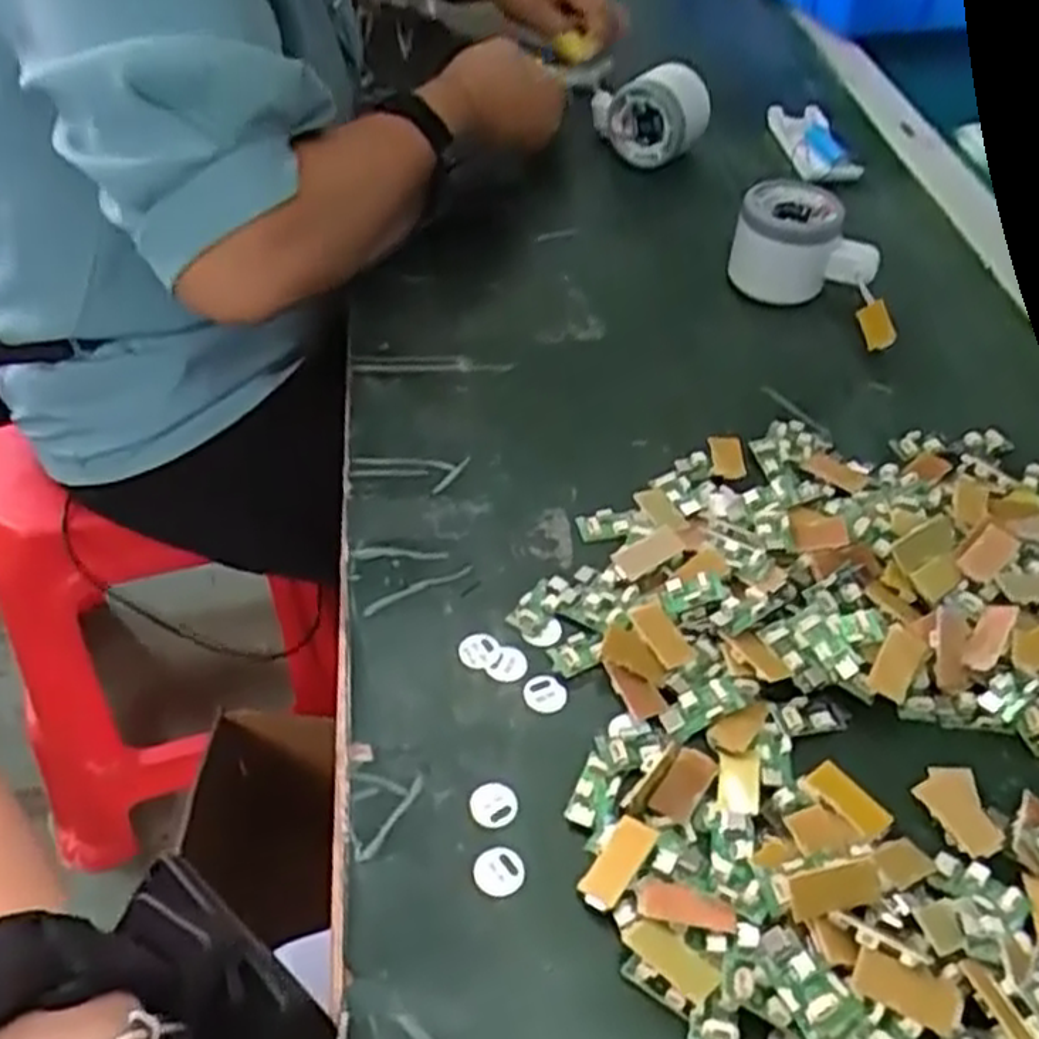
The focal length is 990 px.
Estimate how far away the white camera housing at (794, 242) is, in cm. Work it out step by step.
Edge pixels: (728, 255), (880, 255)
Physical span ≈ 9.7 cm
Span in the image = 880 - 728 = 152 px
Depth = focal length · physical span / span in the image = 990 · 9.7 / 152 = 63.2 cm
